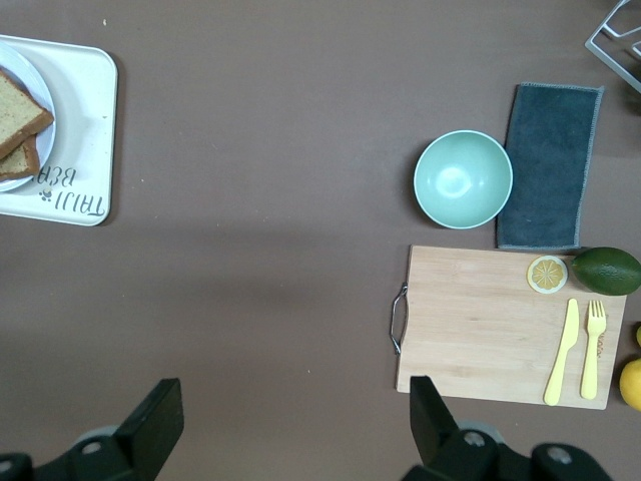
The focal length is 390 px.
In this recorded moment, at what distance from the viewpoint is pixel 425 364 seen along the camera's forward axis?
607 millimetres

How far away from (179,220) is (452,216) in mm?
413

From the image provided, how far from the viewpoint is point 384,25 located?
552mm

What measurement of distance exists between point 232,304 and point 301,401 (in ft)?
0.649

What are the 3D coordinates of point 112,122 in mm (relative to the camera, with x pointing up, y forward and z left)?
(182, 587, 321)

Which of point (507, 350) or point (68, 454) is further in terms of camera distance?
point (507, 350)

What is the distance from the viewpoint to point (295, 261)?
0.606 m

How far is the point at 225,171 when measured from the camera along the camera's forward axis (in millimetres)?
592

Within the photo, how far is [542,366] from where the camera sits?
0.599 m

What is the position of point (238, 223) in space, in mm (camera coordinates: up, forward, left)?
(28, 602, 130)

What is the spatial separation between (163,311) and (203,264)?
4.15 inches

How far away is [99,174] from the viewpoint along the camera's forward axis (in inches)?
23.61

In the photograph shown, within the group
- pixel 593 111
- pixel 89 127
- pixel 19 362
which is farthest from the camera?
pixel 19 362

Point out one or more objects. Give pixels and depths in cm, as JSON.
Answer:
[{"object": "cutting board", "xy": [481, 321], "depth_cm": 59.3}]

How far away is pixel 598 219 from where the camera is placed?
0.576 m

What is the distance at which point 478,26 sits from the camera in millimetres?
547

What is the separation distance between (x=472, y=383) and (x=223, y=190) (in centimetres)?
49.1

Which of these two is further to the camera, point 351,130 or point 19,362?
point 19,362
